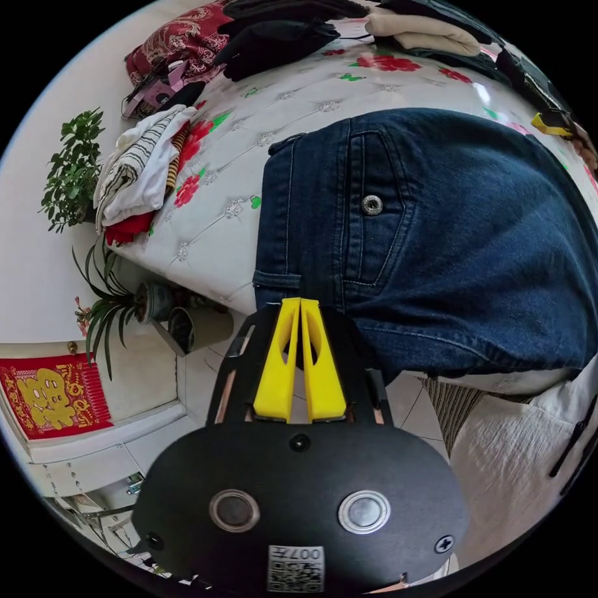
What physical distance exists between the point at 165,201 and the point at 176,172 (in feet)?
0.242

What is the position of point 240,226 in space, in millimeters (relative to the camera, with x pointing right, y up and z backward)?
(-78, 95, -224)

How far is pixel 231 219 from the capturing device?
0.760 ft

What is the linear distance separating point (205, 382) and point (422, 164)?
1.751 m

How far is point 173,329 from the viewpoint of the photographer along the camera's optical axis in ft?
3.205

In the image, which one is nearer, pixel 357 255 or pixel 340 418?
pixel 340 418

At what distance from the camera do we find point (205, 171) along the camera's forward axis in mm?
275

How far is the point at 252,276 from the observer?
0.215 meters

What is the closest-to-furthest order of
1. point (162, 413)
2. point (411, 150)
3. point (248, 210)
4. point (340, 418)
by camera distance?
1. point (340, 418)
2. point (411, 150)
3. point (248, 210)
4. point (162, 413)

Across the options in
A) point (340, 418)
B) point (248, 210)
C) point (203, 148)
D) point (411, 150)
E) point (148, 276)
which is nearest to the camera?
point (340, 418)

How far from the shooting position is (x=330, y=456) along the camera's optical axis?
42mm

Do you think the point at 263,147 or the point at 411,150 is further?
the point at 263,147

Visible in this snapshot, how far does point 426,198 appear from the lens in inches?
4.80

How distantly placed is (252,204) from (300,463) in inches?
10.20

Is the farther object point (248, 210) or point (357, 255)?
point (248, 210)

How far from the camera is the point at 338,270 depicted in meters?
0.158

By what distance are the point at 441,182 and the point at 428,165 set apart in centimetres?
1.9

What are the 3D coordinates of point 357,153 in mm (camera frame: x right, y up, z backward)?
(52, 132, -130)

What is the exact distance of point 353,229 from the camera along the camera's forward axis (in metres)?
0.150

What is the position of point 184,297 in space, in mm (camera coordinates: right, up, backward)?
(-774, 14, -1099)

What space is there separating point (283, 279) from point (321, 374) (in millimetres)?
122

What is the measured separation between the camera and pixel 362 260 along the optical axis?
150 millimetres

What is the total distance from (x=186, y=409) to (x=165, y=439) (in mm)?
435
